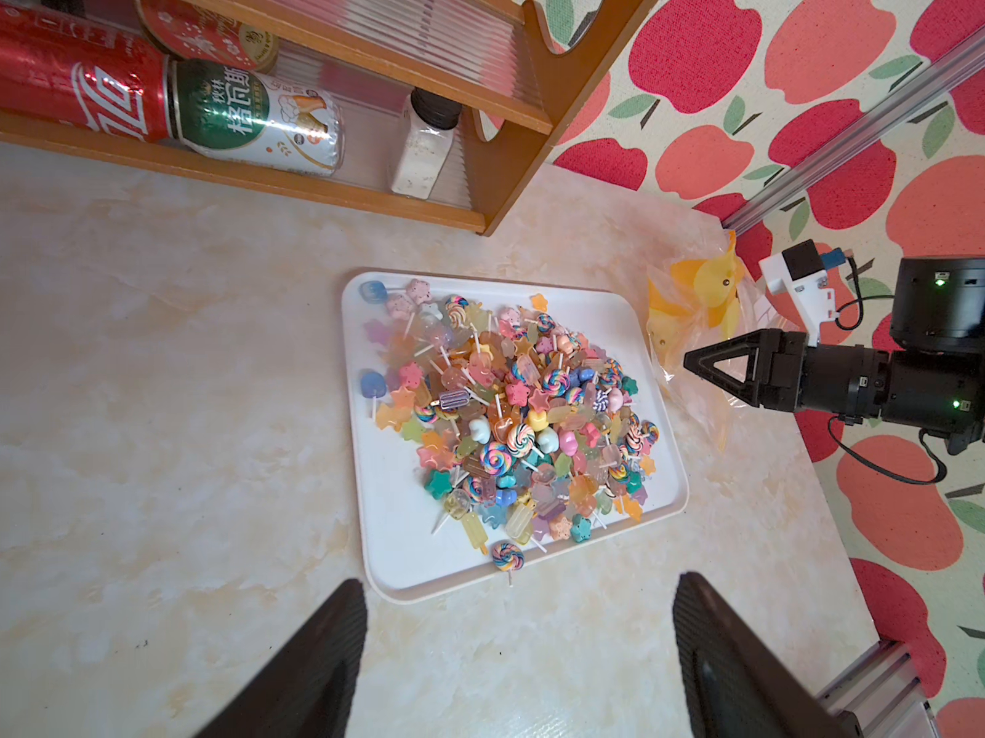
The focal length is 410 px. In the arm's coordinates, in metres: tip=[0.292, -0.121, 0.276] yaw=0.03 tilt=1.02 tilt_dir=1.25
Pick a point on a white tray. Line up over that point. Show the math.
White tray: at (417, 564)
Where the gripper would land: (337, 583)
Error right in the image: about 0.058 m
Error up in the image: about 0.013 m
Image right, in the arm's axes = (cos(yaw), sin(yaw)) = (cos(0.03), sin(0.03)) = (1.000, 0.030)
Image up, in the arm's axes = (-sin(yaw), cos(yaw)) = (-0.030, 1.000)
Move = error right * image right + error up * image up = 0.058 * (1.000, 0.030) + 0.013 * (-0.030, 1.000) = (0.058, 0.015) m
New position = tip + move = (0.292, -0.121) + (0.058, 0.015) = (0.350, -0.106) m
Length of the move = sqrt(0.058^2 + 0.015^2) = 0.060 m
Lined up before the move (within 0.02 m)? 0.060 >= 0.02, so no
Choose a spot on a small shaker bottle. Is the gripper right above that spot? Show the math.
Small shaker bottle: at (430, 111)
Where the gripper would land: (337, 583)
Error right in the image: about -0.004 m
Error up in the image: about 0.332 m
Image right, in the arm's axes = (cos(yaw), sin(yaw)) = (cos(0.03), sin(0.03)) = (1.000, 0.030)
Image up, in the arm's axes = (-sin(yaw), cos(yaw)) = (-0.030, 1.000)
Move = error right * image right + error up * image up = -0.004 * (1.000, 0.030) + 0.332 * (-0.030, 1.000) = (-0.014, 0.332) m
New position = tip + move = (0.292, -0.121) + (-0.014, 0.332) = (0.278, 0.211) m
Length of the move = sqrt((-0.014)^2 + 0.332^2) = 0.332 m
Lined up (within 0.02 m)? 0.332 >= 0.02, so no
